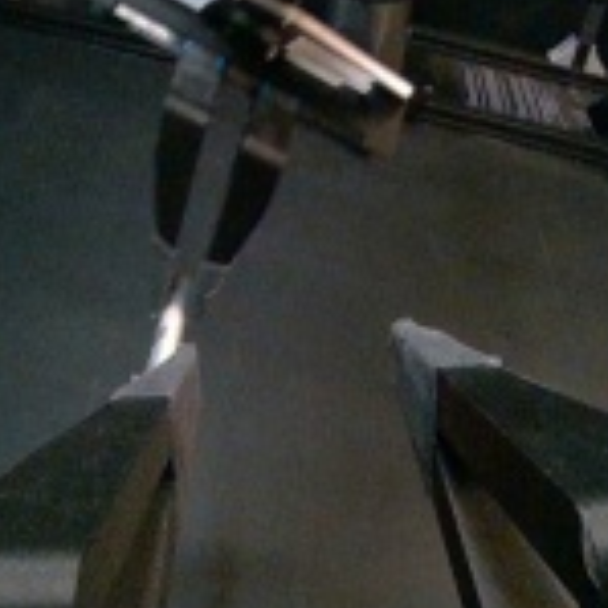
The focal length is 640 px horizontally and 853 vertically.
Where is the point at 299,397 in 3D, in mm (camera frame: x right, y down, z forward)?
(-3, 50, 464)

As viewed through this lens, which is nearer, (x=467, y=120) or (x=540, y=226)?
(x=540, y=226)

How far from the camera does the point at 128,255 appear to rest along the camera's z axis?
52.5cm

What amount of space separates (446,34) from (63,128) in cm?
53.9

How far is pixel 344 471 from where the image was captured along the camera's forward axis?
43.2cm

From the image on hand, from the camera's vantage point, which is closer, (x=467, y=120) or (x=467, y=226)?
(x=467, y=226)

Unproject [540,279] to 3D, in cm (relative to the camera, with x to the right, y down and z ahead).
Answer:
(22.0, -1.7, 60.1)

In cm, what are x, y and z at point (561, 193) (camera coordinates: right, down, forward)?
(28.1, -9.1, 70.3)

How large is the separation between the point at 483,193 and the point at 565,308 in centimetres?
13.7

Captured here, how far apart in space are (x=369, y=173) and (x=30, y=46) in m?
0.40

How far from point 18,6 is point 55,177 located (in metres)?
0.27

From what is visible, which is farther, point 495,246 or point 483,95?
point 483,95

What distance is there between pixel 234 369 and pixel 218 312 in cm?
4.8

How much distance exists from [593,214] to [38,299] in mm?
557

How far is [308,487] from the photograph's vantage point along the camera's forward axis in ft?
1.38

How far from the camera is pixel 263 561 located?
38.3cm

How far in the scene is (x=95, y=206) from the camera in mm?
555

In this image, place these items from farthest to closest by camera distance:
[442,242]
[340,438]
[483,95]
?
[483,95] > [442,242] > [340,438]

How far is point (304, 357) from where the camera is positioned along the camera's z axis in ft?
1.60

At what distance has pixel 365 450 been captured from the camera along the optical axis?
0.45 m

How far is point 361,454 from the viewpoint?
1.451 feet

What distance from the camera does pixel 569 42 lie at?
886 mm

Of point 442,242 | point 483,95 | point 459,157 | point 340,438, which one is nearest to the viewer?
point 340,438
